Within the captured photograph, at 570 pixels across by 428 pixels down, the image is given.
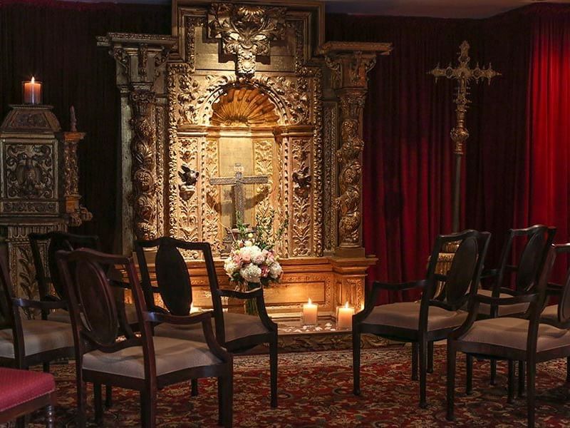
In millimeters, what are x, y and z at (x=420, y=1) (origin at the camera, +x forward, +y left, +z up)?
(6809, -1096, 1711)

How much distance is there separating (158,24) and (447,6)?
237 cm

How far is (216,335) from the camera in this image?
415cm

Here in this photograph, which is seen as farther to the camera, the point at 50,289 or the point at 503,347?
the point at 50,289

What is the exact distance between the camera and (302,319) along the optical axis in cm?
630

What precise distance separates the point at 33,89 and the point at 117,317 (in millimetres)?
2887

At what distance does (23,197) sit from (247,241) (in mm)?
1556

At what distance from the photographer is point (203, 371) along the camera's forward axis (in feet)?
12.0

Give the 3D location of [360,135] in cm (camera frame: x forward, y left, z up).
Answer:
(661, -59, 62)

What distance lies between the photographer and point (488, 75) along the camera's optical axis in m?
6.73

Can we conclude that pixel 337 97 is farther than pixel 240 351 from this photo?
Yes

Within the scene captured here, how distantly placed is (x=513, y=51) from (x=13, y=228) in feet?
14.2

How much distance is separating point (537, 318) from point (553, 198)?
332cm

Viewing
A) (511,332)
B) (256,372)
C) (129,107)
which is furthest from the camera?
(129,107)

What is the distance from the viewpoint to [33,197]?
18.7ft

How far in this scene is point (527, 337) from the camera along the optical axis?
13.2 ft

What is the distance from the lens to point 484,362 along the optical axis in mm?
5605

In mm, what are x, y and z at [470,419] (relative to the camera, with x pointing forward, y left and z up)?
(4305, -947, -1049)

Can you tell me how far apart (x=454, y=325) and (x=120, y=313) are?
1999 millimetres

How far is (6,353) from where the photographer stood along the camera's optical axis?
392 centimetres

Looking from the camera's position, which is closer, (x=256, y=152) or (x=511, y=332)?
(x=511, y=332)

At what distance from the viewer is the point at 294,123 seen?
6746mm

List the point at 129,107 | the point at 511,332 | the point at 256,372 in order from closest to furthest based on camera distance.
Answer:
1. the point at 511,332
2. the point at 256,372
3. the point at 129,107
